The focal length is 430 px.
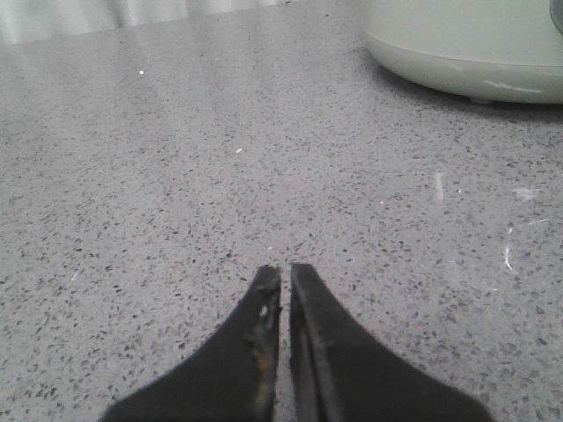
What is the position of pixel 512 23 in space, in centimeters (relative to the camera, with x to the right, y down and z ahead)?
(11.9, -8.8, 22.7)

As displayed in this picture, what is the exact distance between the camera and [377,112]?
0.30 meters

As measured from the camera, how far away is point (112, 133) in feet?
1.05

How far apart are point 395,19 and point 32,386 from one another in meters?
0.27

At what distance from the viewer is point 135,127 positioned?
12.74 inches

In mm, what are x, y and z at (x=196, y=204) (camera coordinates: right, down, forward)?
(-46, 6, 235)

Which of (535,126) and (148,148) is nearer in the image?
(535,126)

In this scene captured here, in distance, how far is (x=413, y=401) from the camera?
55mm

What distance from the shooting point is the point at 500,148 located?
246 millimetres

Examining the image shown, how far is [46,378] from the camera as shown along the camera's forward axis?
0.16m

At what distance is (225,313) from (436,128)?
17.8 centimetres

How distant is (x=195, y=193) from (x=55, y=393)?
0.12 metres

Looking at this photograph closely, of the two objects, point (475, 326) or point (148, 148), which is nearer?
point (475, 326)

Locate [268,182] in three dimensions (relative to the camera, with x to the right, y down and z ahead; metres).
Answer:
(-0.008, -0.006, 0.244)

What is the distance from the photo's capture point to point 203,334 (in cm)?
16.5

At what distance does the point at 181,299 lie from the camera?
18.0cm

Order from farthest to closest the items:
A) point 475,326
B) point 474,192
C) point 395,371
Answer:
1. point 474,192
2. point 475,326
3. point 395,371

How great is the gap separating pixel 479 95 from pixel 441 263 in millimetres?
139

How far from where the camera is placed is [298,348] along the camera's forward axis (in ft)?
0.30

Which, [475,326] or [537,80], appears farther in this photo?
[537,80]

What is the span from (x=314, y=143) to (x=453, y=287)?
133mm

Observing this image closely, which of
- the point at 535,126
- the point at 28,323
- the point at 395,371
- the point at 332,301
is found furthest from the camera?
the point at 535,126

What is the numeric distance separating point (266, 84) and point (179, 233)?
19.1cm
